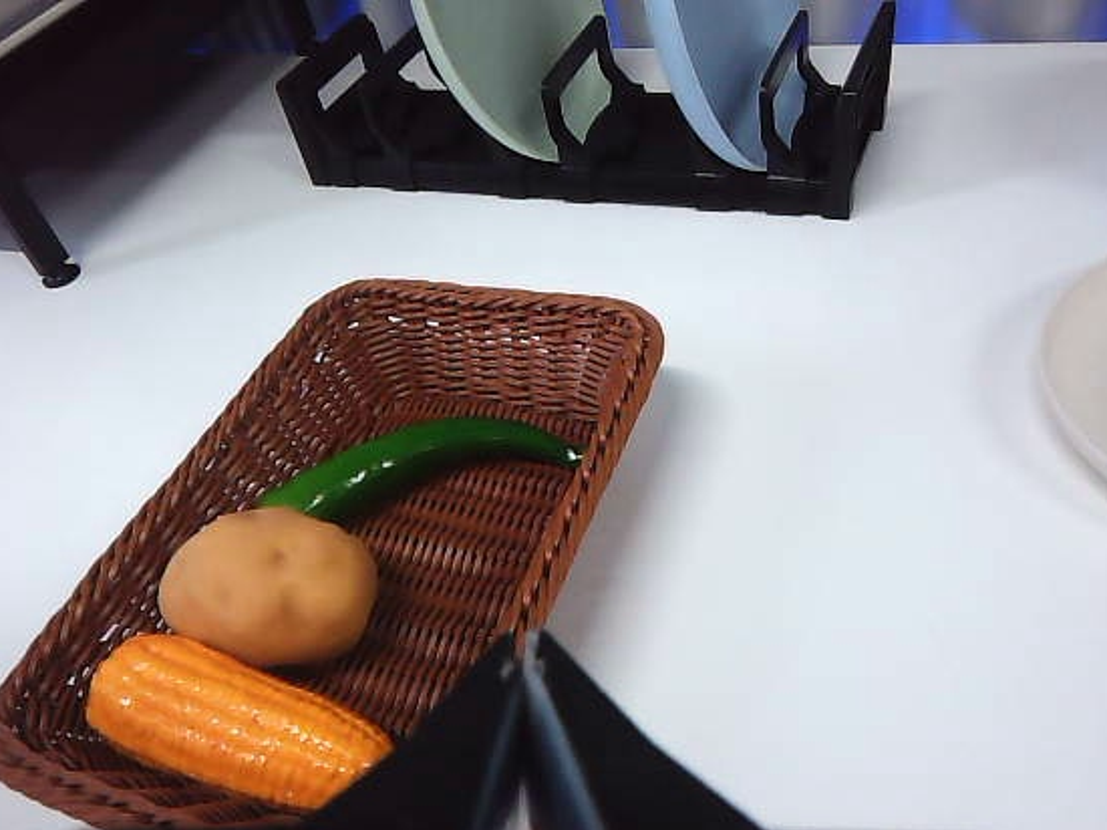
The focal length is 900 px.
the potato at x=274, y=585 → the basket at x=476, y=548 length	0.10 m
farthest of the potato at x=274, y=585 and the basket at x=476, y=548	the basket
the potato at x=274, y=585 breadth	0.08 m
